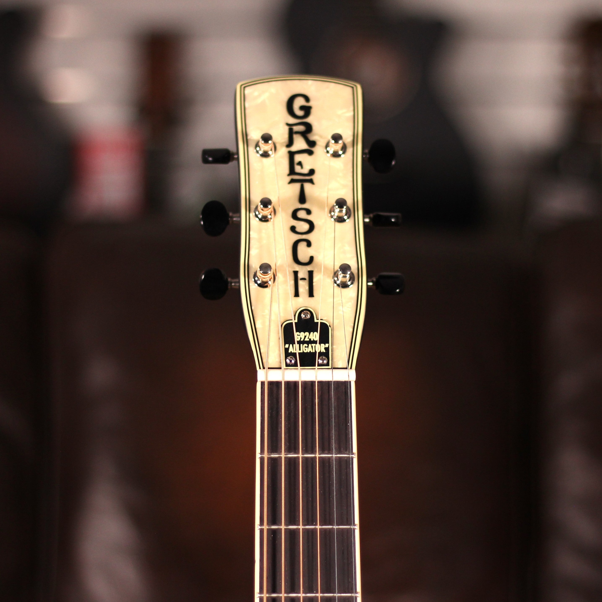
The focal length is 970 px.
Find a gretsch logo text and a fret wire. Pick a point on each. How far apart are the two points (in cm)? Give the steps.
Gretsch logo text: at (300, 178), depth ≈ 50.6 cm
Fret wire: at (306, 595), depth ≈ 48.5 cm
Difference in the image plane ≈ 21.1 cm
Depth difference = 50.6 - 48.5 = 2.1 cm
Distance = √(difference in the image plane² + depth difference²) = √(21.1² + 2.1²) = 21.2 cm
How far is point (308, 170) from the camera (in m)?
0.506
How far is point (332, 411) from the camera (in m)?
0.499
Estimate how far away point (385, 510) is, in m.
0.608
